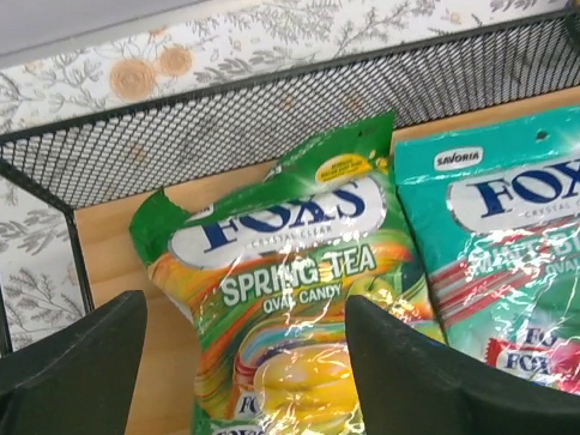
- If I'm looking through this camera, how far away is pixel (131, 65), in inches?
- 15.9 inches
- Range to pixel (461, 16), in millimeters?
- 450 millimeters
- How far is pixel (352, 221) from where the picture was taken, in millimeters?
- 205 millimeters
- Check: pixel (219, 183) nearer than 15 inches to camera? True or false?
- True
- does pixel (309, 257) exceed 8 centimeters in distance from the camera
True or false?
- True
